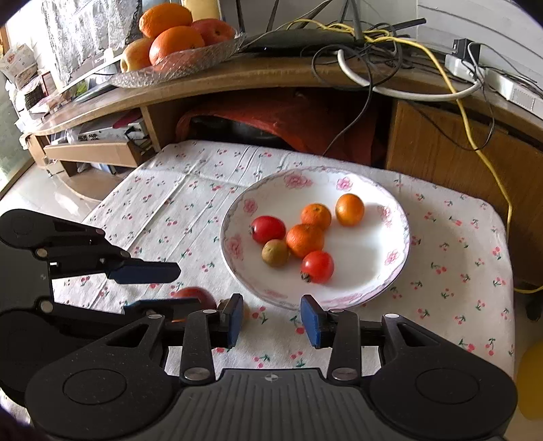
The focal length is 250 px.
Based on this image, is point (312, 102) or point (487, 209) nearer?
point (487, 209)

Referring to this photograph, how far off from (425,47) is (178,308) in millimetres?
374

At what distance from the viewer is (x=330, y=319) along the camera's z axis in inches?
4.06

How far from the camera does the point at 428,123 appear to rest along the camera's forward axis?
239 millimetres

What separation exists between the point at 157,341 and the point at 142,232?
265mm

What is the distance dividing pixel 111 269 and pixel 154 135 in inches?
14.37

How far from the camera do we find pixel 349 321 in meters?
0.09

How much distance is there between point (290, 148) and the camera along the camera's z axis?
0.41 metres

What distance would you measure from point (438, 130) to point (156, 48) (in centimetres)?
39.4

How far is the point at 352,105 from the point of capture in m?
0.43

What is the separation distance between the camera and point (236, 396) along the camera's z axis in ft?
0.15

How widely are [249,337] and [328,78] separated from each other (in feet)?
0.93

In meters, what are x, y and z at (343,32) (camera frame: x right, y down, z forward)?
(0.130, -0.379, 0.335)

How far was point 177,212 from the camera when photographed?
0.32 metres

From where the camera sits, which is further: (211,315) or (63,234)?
(63,234)

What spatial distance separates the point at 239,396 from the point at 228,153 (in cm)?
38.2

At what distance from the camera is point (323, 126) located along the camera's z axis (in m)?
0.39

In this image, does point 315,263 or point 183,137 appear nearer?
point 315,263

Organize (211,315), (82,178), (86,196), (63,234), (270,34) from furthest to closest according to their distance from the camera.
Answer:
(82,178)
(86,196)
(270,34)
(63,234)
(211,315)

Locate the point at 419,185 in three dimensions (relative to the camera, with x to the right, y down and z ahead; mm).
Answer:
(192, -70, 284)

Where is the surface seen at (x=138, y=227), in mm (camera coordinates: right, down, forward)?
(-180, -15, 305)

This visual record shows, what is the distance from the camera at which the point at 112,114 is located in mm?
498

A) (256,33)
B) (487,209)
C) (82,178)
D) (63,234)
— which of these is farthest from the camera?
(82,178)
